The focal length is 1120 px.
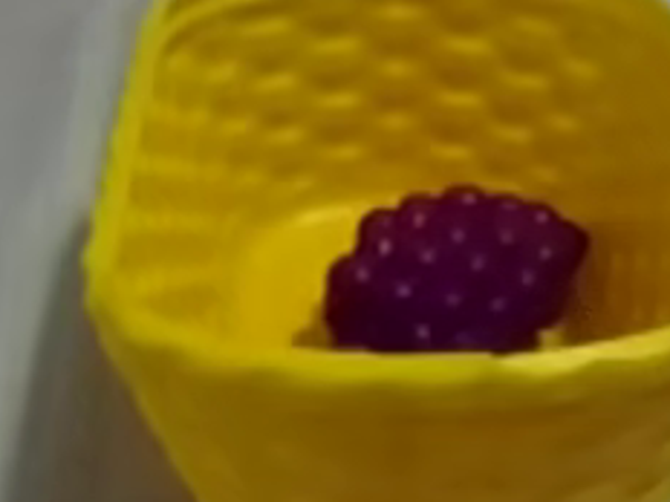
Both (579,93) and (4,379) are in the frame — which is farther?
(579,93)

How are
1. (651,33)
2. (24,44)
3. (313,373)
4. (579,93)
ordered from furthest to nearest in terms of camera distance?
(24,44) → (579,93) → (651,33) → (313,373)

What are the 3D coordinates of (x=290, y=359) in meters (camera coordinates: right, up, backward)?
(-0.010, -0.023, -0.241)

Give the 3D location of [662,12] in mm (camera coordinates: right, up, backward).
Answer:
(118, 87, -385)

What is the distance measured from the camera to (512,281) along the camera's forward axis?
378 millimetres

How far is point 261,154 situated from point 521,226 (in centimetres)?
11.4

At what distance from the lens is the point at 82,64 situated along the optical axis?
0.60 m

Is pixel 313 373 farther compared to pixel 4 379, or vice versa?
pixel 4 379

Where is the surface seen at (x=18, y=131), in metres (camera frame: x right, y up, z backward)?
(-0.157, 0.062, -0.542)

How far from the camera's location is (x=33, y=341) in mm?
418

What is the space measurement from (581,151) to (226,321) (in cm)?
15.6

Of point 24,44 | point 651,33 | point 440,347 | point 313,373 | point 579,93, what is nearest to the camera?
point 313,373

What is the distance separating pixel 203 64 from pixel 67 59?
0.21 meters

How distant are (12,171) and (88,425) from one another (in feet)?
0.58

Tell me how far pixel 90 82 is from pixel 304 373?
0.38 meters

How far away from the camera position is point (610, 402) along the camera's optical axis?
24.6 cm

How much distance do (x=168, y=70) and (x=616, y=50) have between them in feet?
0.55

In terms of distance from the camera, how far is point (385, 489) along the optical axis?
258 mm

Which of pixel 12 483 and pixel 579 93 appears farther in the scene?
pixel 579 93

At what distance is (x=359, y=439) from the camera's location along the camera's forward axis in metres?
0.25

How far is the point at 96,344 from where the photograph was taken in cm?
41.5

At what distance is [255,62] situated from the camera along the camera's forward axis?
43.0cm

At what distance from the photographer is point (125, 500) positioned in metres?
0.35
